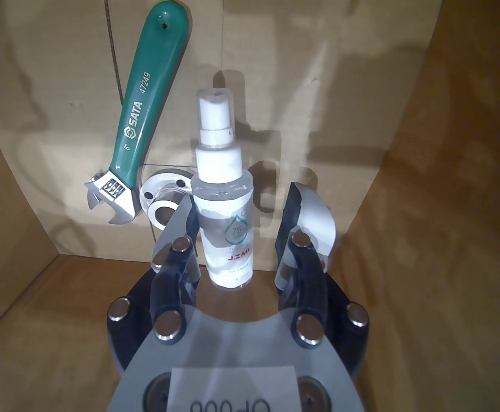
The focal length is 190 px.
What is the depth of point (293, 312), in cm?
6.3
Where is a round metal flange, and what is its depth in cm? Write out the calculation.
Location: (160, 195)
Endpoints: (146, 215), (181, 169)
Size in pixels = sqrt((181 - 146)**2 + (215 - 169)**2) = 58 px
Physical size ~ 4.1 cm
Distance = focal length * physical size / size in pixels = 190 * 4.1 / 58 = 13.4 cm
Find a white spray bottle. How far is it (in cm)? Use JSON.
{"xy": [223, 186], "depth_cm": 10.7}
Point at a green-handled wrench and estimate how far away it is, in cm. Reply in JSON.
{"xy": [165, 30], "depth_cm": 9.1}
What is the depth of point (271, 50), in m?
0.098
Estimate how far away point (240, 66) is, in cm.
10.3
